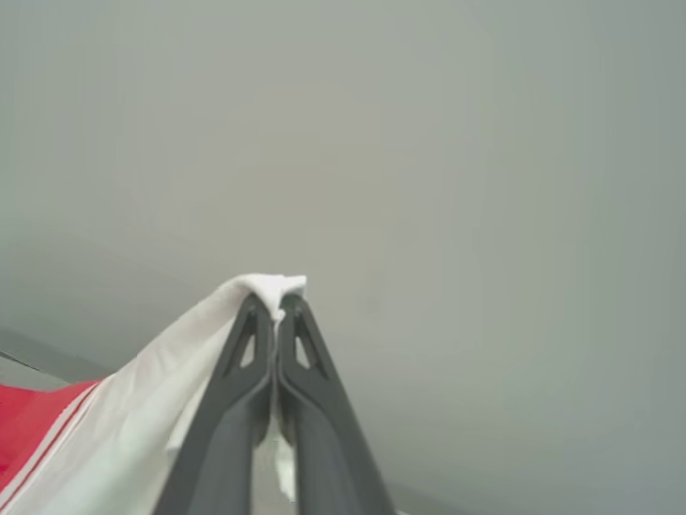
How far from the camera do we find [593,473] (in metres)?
0.58

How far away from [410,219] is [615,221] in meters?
0.17

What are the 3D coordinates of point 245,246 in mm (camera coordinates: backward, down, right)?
(-559, -13, -118)

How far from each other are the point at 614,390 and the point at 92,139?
649 mm

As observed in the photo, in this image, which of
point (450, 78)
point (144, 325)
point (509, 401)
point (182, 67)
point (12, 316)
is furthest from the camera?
point (12, 316)

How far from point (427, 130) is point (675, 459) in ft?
1.43

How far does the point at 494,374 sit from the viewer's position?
0.55 metres

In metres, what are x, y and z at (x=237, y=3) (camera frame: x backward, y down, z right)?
(-0.433, -0.241, -0.099)

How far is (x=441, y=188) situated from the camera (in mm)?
469

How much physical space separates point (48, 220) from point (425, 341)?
1.812 feet

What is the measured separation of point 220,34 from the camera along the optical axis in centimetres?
45.0

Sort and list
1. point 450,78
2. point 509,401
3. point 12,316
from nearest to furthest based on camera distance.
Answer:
point 450,78 < point 509,401 < point 12,316

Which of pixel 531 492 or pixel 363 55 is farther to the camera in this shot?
pixel 531 492

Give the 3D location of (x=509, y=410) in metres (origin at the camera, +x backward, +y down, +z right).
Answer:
(-0.568, 0.174, 0.185)

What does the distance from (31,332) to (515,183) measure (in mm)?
813

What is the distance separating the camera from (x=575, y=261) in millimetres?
471

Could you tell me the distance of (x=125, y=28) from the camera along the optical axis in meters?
0.47

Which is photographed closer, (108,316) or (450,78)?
(450,78)

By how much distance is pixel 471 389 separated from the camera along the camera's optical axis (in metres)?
0.57

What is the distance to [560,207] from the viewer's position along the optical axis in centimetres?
45.2

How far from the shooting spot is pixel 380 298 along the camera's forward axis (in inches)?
21.33

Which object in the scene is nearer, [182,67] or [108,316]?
[182,67]

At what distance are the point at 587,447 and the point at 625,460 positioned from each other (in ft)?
0.13
